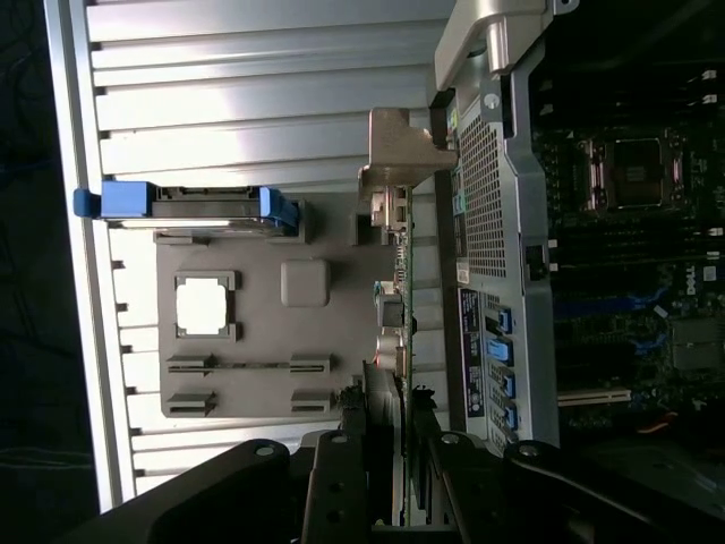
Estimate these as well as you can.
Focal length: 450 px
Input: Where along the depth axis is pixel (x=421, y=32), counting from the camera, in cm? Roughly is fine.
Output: 40 centimetres
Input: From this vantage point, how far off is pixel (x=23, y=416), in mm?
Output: 1297 millimetres
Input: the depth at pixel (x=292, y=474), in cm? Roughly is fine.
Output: 10 centimetres
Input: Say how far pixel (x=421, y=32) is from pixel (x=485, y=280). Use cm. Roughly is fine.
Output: 24 centimetres
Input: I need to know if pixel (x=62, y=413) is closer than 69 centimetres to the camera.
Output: no
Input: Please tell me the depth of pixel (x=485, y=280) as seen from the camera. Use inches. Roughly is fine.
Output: 13 inches
